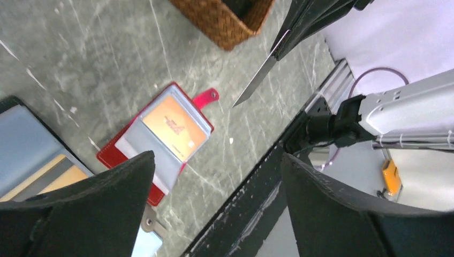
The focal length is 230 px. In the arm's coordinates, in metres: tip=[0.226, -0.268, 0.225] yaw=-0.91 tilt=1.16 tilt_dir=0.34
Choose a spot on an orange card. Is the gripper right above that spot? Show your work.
Orange card: pixel (169, 121)
Spot straight below the gripper: (133, 162)
Offset right in the picture ≈ 0.040 m
Offset up in the picture ≈ 0.058 m
Picture right, in the arm's axes = (cos(yaw), sin(yaw)) = (cos(-0.91), sin(-0.91)) = (0.614, -0.790)
Picture up, in the arm's axes = (-sin(yaw), cos(yaw)) = (0.790, 0.614)
Move = offset right × picture right + offset up × picture up = 0.040 × (0.614, -0.790) + 0.058 × (0.790, 0.614) = (0.070, 0.004) m
Target = tip + move = (0.226, -0.268) + (0.070, 0.004) = (0.296, -0.264) m
Distance to move = √(0.070² + 0.004²) = 0.070 m
Lined up (within 0.02 m)? 0.070 ≥ 0.02, so no
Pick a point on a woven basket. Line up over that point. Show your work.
Woven basket: pixel (209, 13)
Spot straight below the gripper: (133, 162)
Offset right in the picture ≈ 0.079 m
Offset up in the picture ≈ 0.226 m
Picture right, in the arm's axes = (cos(yaw), sin(yaw)) = (cos(-0.91), sin(-0.91)) = (0.614, -0.790)
Picture up, in the arm's axes = (-sin(yaw), cos(yaw)) = (0.790, 0.614)
Move = offset right × picture right + offset up × picture up = 0.079 × (0.614, -0.790) + 0.226 × (0.790, 0.614) = (0.227, 0.076) m
Target = tip + move = (0.226, -0.268) + (0.227, 0.076) = (0.453, -0.192) m
Distance to move = √(0.227² + 0.076²) = 0.239 m
Lined up already (within 0.02 m)? 0.239 ≥ 0.02, so no
